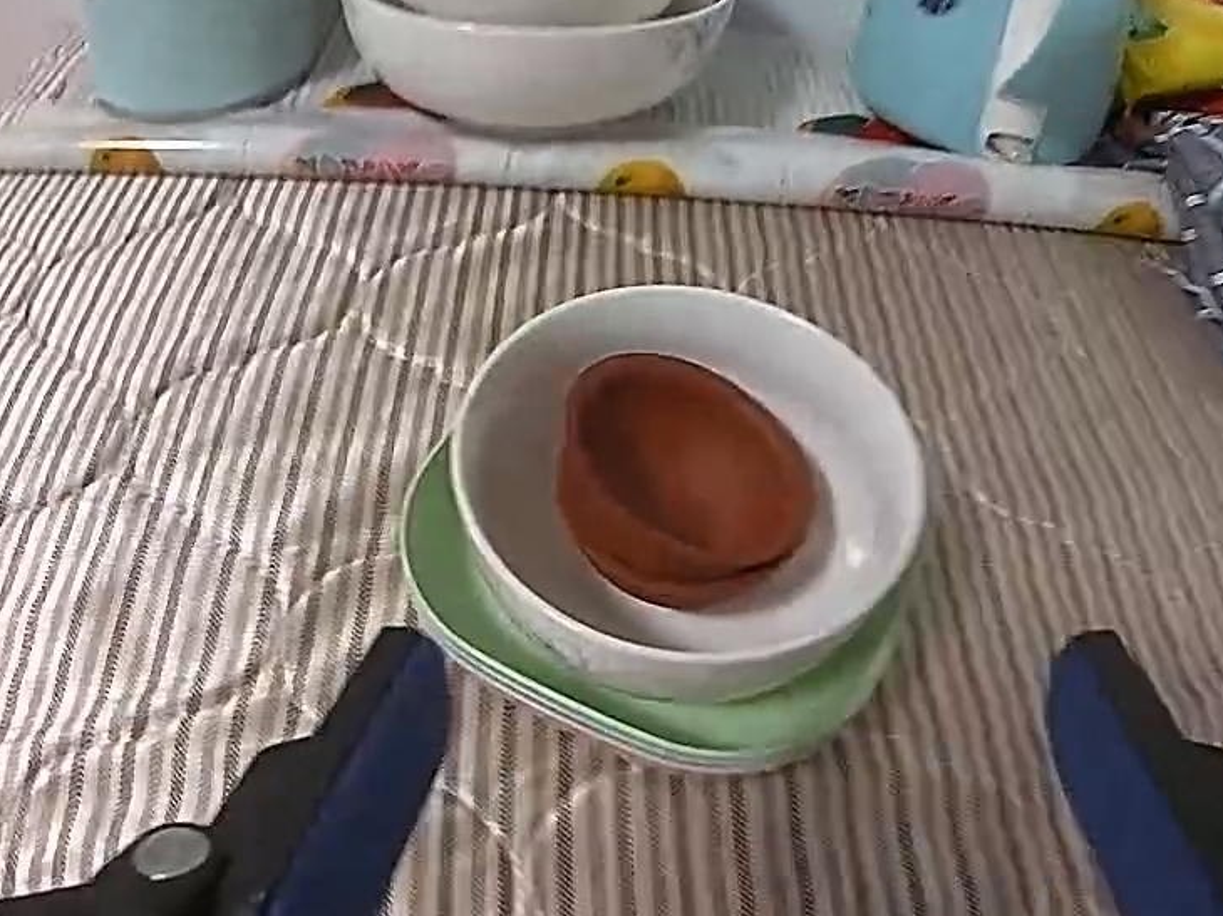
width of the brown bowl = 3 inches
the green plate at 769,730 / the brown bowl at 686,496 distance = 3 inches
